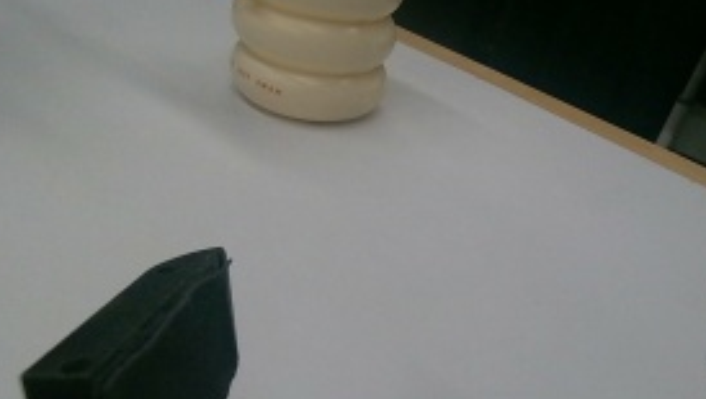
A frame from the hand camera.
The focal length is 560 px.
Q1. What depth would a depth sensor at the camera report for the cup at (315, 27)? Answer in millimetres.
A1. 332mm

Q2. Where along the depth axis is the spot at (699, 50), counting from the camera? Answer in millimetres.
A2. 1421mm

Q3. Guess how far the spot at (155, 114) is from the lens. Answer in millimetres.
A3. 344mm

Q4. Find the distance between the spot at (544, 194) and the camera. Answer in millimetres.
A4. 340mm

